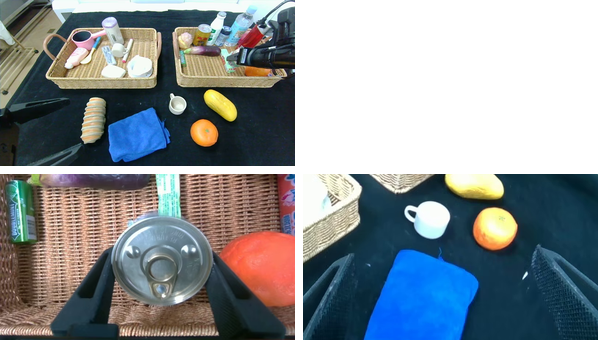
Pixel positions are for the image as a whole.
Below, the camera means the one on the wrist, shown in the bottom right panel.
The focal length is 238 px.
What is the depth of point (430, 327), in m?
0.284
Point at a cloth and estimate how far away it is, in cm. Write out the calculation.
Pixel: (423, 311)
Edges: (380, 294), (465, 323)
Span in the image = √((465 − 380)² + (323 − 294)²) = 90 px
True span ≈ 11.7 cm
Depth = focal length × true span / span in the image = 238 × 11.7 / 90 = 30.9 cm
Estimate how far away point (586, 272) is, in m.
0.449
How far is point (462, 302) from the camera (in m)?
0.320
